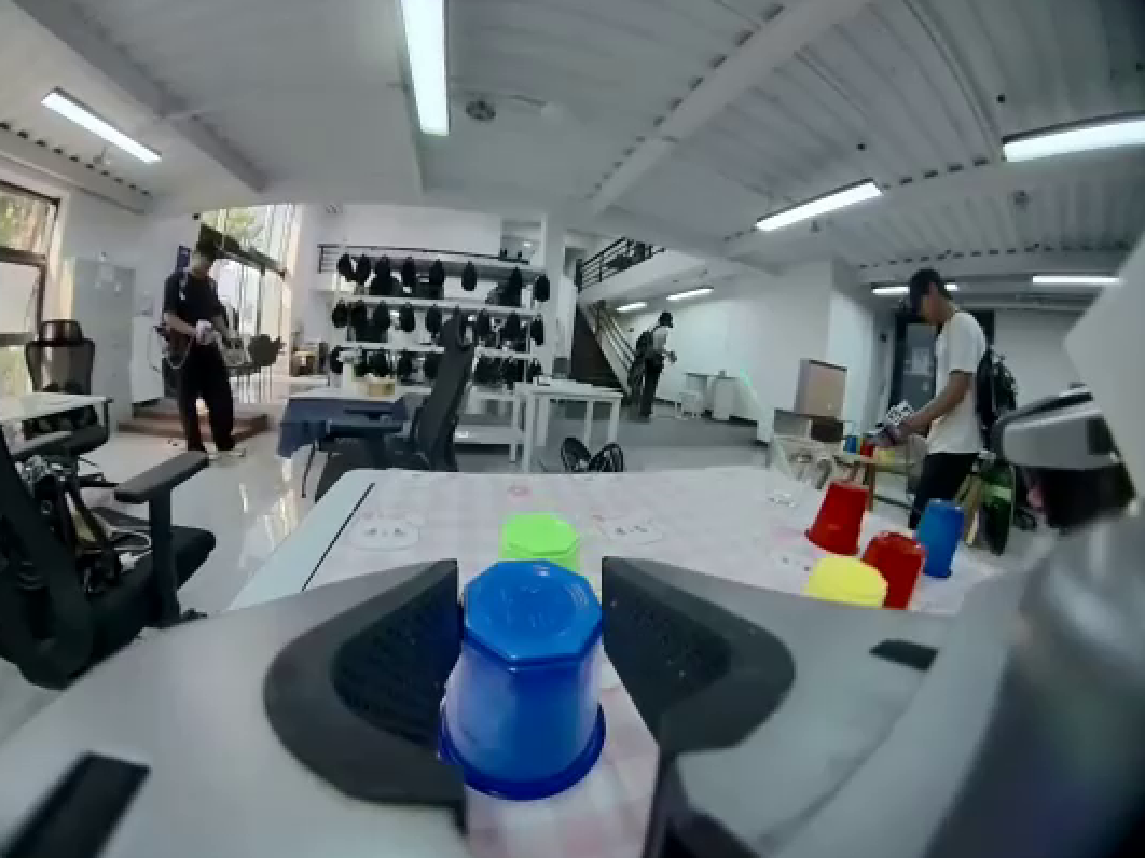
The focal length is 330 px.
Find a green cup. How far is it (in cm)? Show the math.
Pixel: (548, 540)
Edge pixels: (501, 532), (577, 546)
Size in the image = √((577 − 501)² + (546 − 532)²) = 77 px
Actual size ≈ 4.5 cm
Depth = focal length × actual size / size in the image = 330 × 4.5 / 77 = 19.3 cm
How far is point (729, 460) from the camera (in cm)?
367.2
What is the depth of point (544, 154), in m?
2.581
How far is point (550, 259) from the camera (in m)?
3.441
